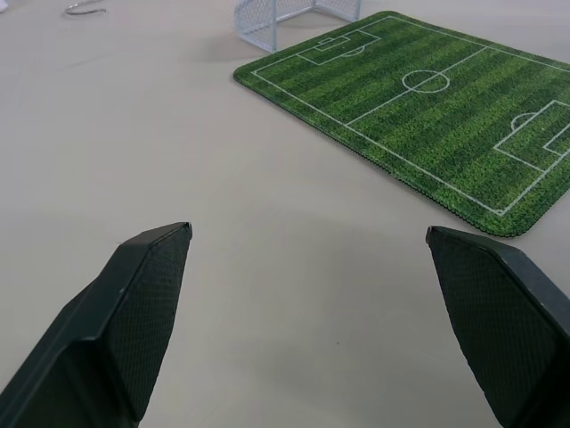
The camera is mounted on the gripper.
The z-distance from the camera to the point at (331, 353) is 12.4 centimetres.
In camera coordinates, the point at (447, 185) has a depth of 18.0 centimetres.
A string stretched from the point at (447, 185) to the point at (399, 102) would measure 8.6 centimetres.
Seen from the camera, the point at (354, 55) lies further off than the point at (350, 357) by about 17.2 centimetres.
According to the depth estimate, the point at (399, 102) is 23.9 centimetres from the camera.
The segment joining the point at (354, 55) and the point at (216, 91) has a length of 12.1 centimetres.
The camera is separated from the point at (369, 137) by 21.3 centimetres.
